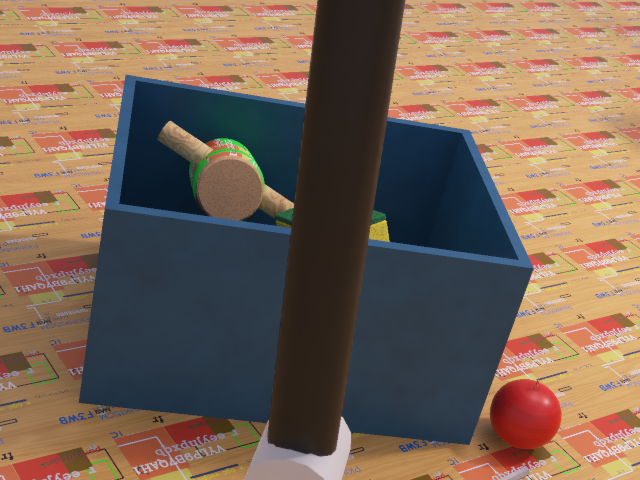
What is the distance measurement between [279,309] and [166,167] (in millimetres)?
310

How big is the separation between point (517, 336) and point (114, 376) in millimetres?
523

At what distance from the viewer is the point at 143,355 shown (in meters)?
1.061

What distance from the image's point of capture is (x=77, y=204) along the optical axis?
1402 mm

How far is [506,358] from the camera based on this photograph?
1.310m

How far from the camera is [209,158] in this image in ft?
3.816

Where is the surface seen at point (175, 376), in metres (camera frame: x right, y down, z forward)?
(-0.140, 0.132, 1.077)

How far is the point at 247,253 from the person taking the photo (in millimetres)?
1012

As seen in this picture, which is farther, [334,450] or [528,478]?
[528,478]

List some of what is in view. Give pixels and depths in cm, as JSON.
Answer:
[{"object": "jar", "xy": [227, 181], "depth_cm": 115.3}]

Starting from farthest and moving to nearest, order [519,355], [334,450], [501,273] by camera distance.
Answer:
[519,355]
[501,273]
[334,450]

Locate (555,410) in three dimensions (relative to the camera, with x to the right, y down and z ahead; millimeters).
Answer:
(241, 175, 1141)

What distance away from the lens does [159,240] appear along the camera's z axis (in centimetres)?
99.7

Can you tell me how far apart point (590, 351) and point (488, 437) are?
253 millimetres

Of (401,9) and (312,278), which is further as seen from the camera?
(312,278)

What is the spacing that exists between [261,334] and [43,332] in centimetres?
25.7

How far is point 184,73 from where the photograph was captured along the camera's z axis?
1830 millimetres

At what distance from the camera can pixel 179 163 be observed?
1.280 m
